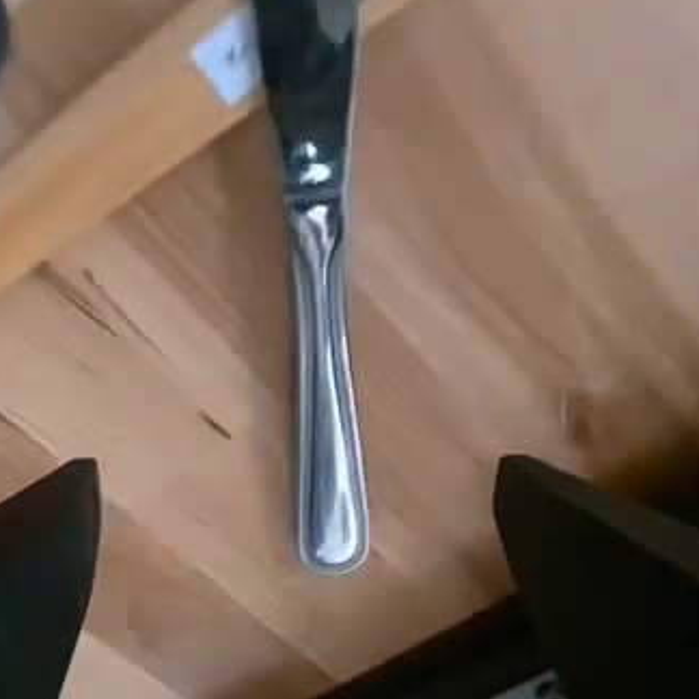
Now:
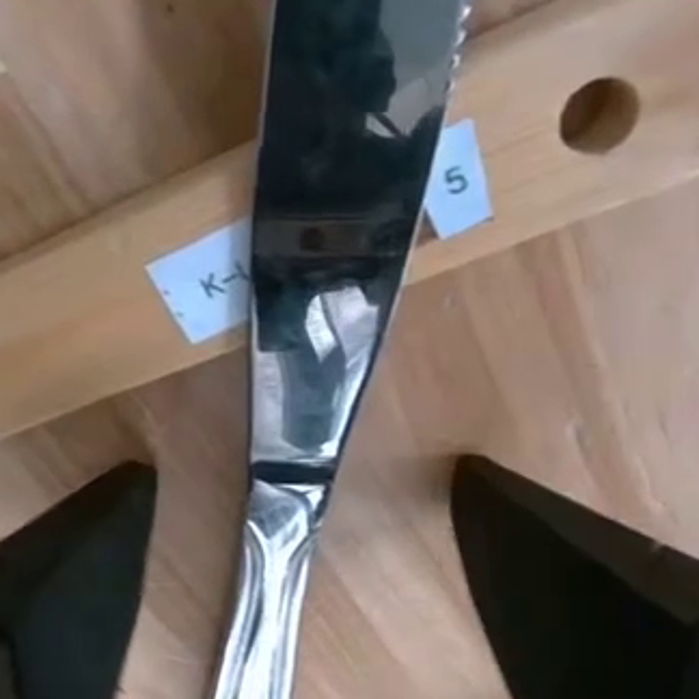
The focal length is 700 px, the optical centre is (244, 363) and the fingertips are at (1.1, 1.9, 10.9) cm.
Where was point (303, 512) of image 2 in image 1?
[328, 226]
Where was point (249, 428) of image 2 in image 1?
[279, 176]
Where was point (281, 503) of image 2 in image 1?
[313, 226]
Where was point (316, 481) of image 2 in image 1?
[331, 200]
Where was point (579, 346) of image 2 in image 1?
[506, 70]
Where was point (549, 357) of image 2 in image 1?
[486, 83]
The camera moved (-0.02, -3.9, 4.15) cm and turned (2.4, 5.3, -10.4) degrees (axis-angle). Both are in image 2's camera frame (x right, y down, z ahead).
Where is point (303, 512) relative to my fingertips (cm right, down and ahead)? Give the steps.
In image 1: (328, 226)
Lens distortion: small
With the camera's turn undone = (328, 226) rotated by (-2.4, -5.3, 10.4) degrees = (283, 268)
Disparity in y = 268 - 512 = -244 px
Pixels from centre = 268 - 363 = -95 px
Depth = (focal length * move down - pixels from centre * move ahead) / disparity = (700 * (-3.9) - (-95) * 4.15) / (-244) = (-2730 - (-394.25)) / (-244) = -2335.75 / (-244) = 9.6 cm
Right of the camera = (x - centre x) * depth / focal length = (303 - 244) * 9.6 / 700 = 0.8 cm
Down from the camera = (y - centre y) * depth / focal length = (512 - 363) * 9.6 / 700 = 2.0 cm
Offset = (right, down, depth) - fingertips = (0.8, 2.0, 9.6) - (1.1, 1.9, 10.9) = (-0.3, 0.1, -1.3) cm
Would the fingertips close on that exact spot? yes
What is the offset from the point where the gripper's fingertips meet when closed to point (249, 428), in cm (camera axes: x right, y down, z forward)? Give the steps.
In image 1: (279, 176)
Lens distortion: small
With the camera's turn undone = (279, 176) rotated by (-2.4, -5.3, 10.4) degrees = (245, 211)
Disparity in y = 211 - 428 = -217 px
Pixels from centre = 211 - 363 = -152 px
Depth = (focal length * move down - pixels from centre * move ahead) / disparity = (700 * (-3.9) - (-152) * 4.15) / (-217) = (-2730 - (-630.8)) / (-217) = -2099.2 / (-217) = 9.7 cm
Right of the camera = (x - centre x) * depth / focal length = (249 - 244) * 9.7 / 700 = 0.1 cm
Down from the camera = (y - centre y) * depth / focal length = (428 - 363) * 9.7 / 700 = 0.9 cm
Offset = (right, down, depth) - fingertips = (0.1, 0.9, 9.7) - (1.1, 1.9, 10.9) = (-1.0, -1.0, -1.2) cm
Would the fingertips close on that exact spot? maybe
